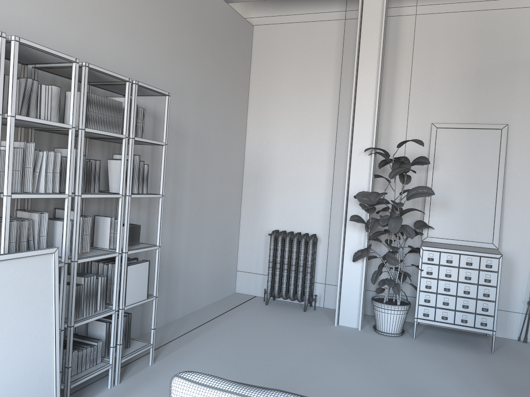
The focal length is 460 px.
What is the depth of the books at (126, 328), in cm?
372.6
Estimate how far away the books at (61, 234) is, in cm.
313.0
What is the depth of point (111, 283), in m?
3.627
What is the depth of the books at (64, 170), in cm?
310.4
